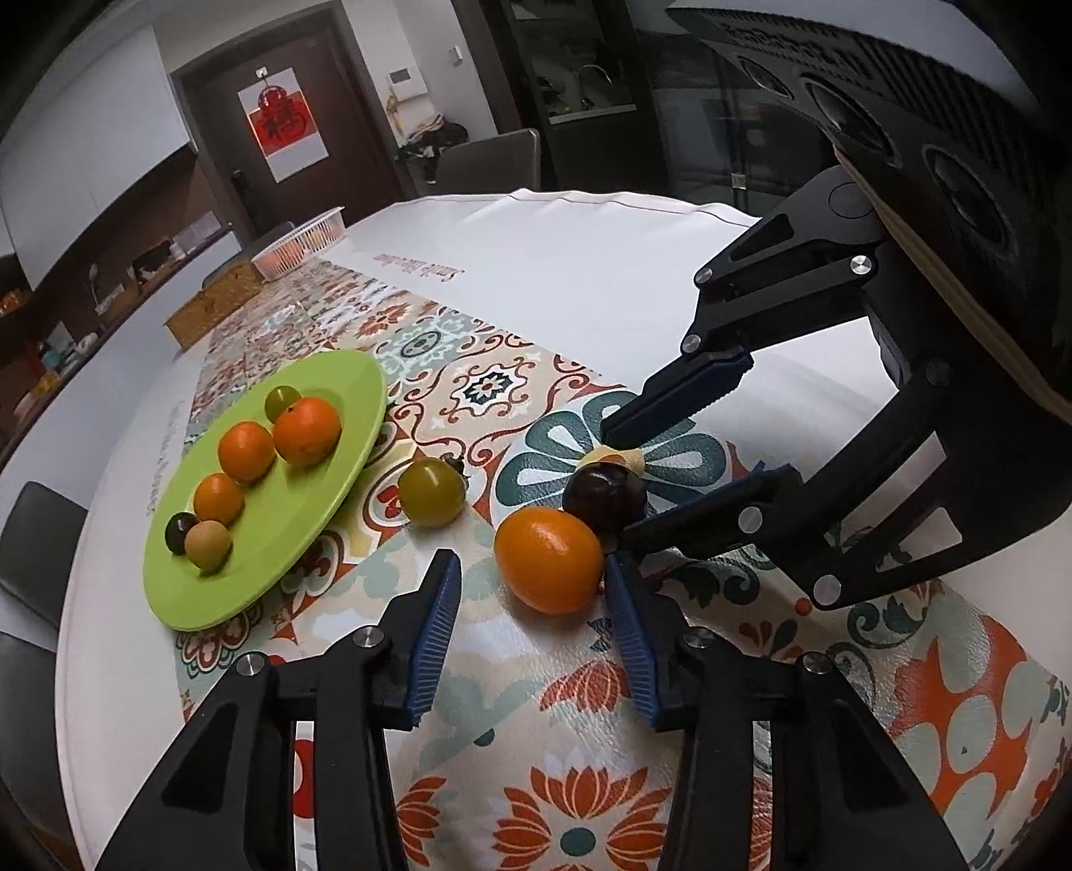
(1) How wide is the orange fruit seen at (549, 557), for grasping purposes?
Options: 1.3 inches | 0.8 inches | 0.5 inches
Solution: 1.3 inches
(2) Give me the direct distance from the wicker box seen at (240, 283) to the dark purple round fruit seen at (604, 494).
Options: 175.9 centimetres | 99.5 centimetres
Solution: 99.5 centimetres
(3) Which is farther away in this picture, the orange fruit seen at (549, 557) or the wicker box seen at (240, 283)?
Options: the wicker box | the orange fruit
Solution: the wicker box
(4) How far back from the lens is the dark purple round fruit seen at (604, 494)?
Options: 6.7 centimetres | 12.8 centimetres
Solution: 12.8 centimetres
